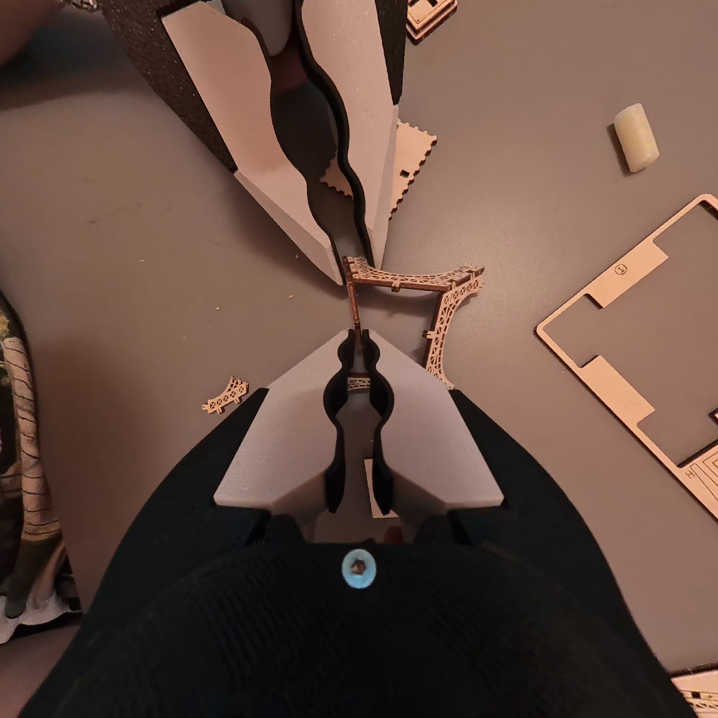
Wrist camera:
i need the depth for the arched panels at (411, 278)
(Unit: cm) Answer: about 13.7cm
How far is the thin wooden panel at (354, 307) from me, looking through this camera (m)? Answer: about 0.149m
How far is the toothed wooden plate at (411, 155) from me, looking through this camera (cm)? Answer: about 15.8cm
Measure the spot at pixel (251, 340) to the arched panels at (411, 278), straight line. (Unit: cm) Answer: about 10.3cm
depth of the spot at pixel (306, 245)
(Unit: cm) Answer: about 13.7cm
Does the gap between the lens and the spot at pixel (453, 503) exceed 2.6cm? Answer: yes
